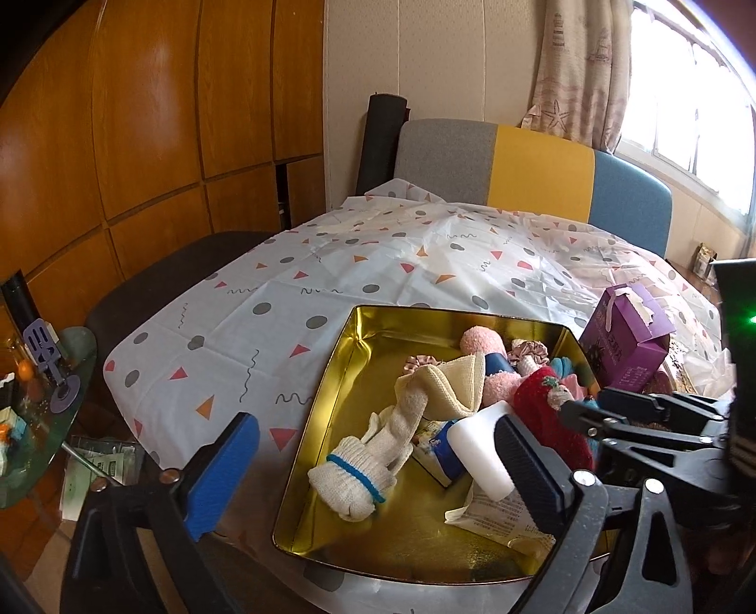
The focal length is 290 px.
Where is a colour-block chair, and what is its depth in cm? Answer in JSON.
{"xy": [539, 170], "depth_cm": 78.2}
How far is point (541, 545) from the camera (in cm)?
14.2
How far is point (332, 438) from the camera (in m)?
0.257
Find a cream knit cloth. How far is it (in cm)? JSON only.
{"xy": [453, 383], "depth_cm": 19.1}
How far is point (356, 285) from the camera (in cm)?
48.1
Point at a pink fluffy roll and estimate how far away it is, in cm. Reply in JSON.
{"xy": [477, 344], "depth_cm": 29.5}
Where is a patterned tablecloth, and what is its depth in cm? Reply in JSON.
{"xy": [293, 293], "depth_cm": 46.5}
